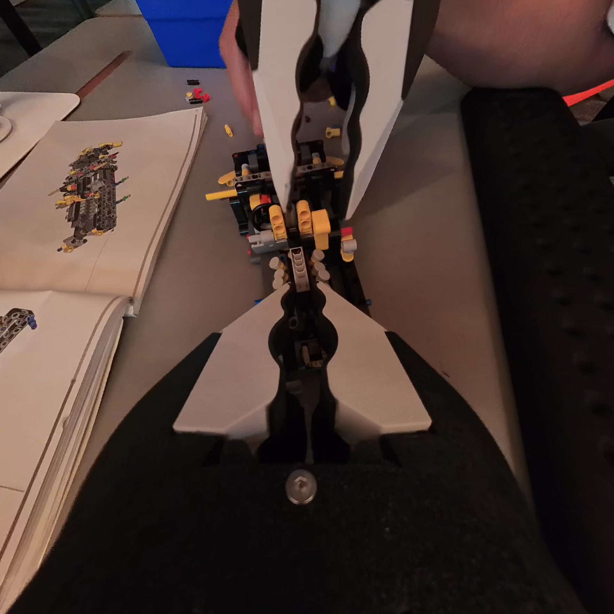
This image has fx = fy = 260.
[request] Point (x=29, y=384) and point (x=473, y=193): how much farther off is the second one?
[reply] Just about 80 millimeters.
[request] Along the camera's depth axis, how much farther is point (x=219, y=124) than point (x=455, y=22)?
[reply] It's 84 millimeters deeper.
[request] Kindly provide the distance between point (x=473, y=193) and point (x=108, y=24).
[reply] roughly 729 millimeters
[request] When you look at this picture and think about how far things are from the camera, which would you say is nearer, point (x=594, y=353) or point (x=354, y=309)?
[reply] Should be point (x=354, y=309).
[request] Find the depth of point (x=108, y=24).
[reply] Around 490 millimeters.
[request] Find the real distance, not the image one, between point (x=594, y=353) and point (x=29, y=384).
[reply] Around 333 millimeters, point to point.
